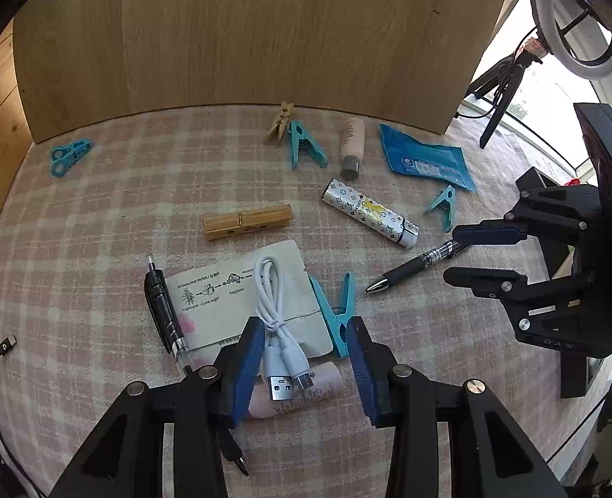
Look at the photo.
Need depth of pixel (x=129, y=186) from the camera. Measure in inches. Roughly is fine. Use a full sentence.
Measured from the camera, pixel (x=129, y=186) is 6 in away.
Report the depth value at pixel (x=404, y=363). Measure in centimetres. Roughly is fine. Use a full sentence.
The camera is separated from pixel (x=404, y=363) by 15 cm.
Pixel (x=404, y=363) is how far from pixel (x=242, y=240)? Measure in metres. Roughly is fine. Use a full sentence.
Pixel (x=242, y=240) and pixel (x=404, y=363) are 0.14 m apart.
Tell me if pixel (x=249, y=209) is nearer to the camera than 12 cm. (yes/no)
No
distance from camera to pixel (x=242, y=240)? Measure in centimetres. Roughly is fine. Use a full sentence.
The camera is separated from pixel (x=242, y=240) by 17 cm.
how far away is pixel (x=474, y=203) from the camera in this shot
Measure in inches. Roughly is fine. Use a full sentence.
From the viewpoint of this photo, pixel (x=474, y=203) is 9 in away.
